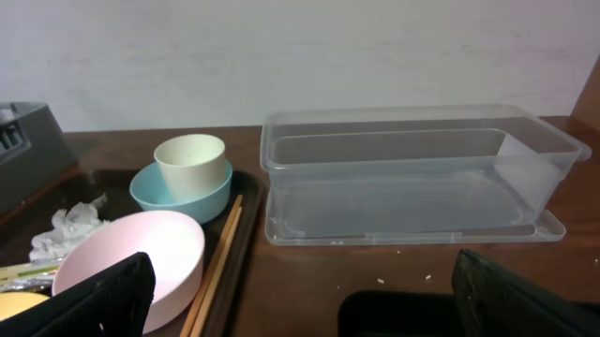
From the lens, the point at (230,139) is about 56.6 cm away.
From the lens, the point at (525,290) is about 6.7 cm away.
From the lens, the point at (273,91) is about 57.8 cm away.
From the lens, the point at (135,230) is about 29.9 cm away.
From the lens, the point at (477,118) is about 38.7 cm away.
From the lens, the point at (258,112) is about 60.1 cm away.
